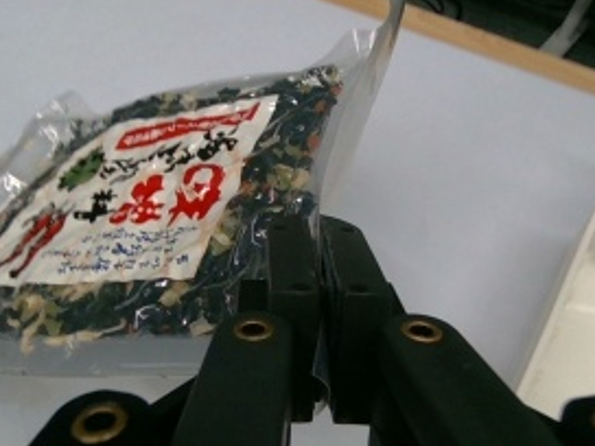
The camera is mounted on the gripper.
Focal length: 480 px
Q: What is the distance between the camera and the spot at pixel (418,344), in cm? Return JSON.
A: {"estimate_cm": 7.0}
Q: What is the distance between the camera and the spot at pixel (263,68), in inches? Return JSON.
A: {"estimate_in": 14.3}
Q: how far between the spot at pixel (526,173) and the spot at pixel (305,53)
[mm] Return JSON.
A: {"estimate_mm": 183}
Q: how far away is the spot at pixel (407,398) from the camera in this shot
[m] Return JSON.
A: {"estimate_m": 0.063}
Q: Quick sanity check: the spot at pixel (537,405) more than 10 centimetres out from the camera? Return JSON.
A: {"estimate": true}
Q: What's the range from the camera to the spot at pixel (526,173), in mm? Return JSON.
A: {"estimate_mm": 308}
